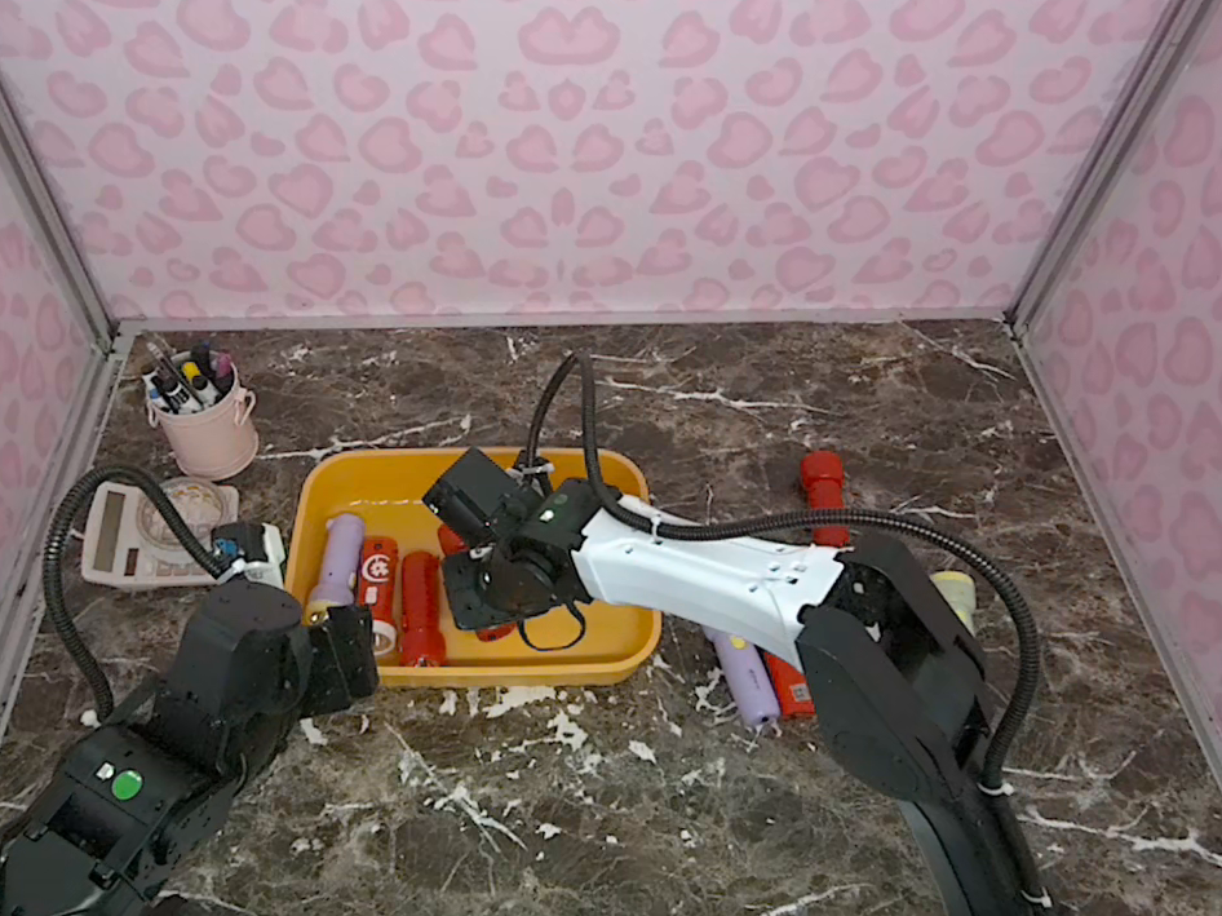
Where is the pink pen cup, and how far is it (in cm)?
(215, 442), 107.1 cm
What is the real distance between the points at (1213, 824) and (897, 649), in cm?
51.8
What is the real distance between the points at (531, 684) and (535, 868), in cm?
16.2
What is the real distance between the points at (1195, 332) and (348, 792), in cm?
94.5
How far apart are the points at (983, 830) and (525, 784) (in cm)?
40.3
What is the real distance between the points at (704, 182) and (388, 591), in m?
0.580
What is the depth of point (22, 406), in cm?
110.3
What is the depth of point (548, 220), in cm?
115.8
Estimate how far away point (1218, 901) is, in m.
0.804
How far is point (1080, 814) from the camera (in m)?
0.848
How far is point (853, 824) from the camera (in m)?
0.842
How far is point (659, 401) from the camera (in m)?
1.154
